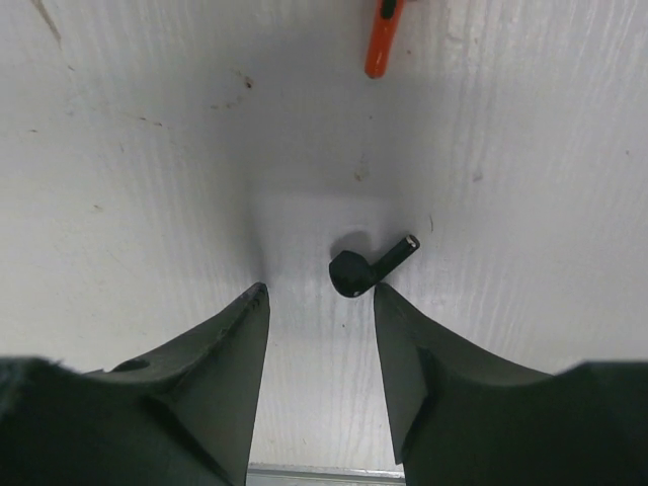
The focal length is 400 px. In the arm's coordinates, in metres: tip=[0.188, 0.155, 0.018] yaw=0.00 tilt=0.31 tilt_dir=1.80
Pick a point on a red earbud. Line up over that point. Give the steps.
Red earbud: pixel (383, 41)
Going straight down, the gripper lands at: (322, 287)
Error right in the picture ≈ 0.016 m
Error up in the picture ≈ 0.086 m
Picture right, in the arm's axes = (cos(yaw), sin(yaw)) = (cos(0.00), sin(0.00)) = (1.000, 0.000)
Picture up, in the arm's axes = (-sin(yaw), cos(yaw)) = (0.000, 1.000)
Move = error right · picture right + error up · picture up = 0.016 · (1.000, 0.000) + 0.086 · (0.000, 1.000) = (0.016, 0.086) m
Goal = tip + move = (0.188, 0.155) + (0.016, 0.086) = (0.204, 0.241) m
Distance to move = √(0.016² + 0.086²) = 0.087 m
Already lined up (within 0.02 m)? 0.087 ≥ 0.02, so no
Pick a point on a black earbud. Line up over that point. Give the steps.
Black earbud: pixel (354, 271)
Going straight down, the gripper lands at: (322, 287)
Error right in the picture ≈ 0.012 m
Error up in the picture ≈ 0.012 m
Picture right, in the arm's axes = (cos(yaw), sin(yaw)) = (cos(0.00), sin(0.00)) = (1.000, 0.000)
Picture up, in the arm's axes = (-sin(yaw), cos(yaw)) = (0.000, 1.000)
Move = error right · picture right + error up · picture up = 0.012 · (1.000, 0.000) + 0.012 · (0.000, 1.000) = (0.012, 0.012) m
Goal = tip + move = (0.188, 0.155) + (0.012, 0.012) = (0.200, 0.167) m
Distance to move = √(0.012² + 0.012²) = 0.017 m
Already lined up (within 0.02 m)? 0.017 < 0.02, so yes
